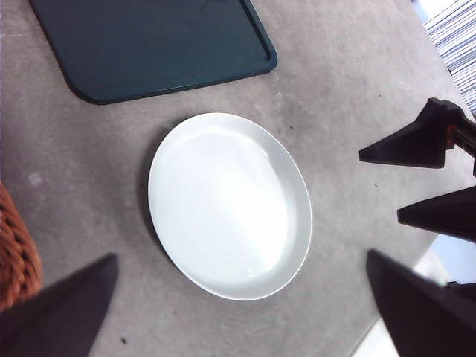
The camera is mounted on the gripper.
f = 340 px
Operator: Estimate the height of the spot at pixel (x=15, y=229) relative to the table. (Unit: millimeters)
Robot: 67 millimeters
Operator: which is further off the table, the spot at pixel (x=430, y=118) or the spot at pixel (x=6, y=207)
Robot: The spot at pixel (x=430, y=118)
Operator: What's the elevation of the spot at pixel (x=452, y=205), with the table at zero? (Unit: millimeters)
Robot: 191 millimeters
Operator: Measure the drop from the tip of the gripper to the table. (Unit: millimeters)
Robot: 177 millimeters
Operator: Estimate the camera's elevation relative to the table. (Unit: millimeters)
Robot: 280 millimeters
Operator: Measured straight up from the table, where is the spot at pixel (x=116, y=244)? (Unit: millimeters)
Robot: 0 millimeters
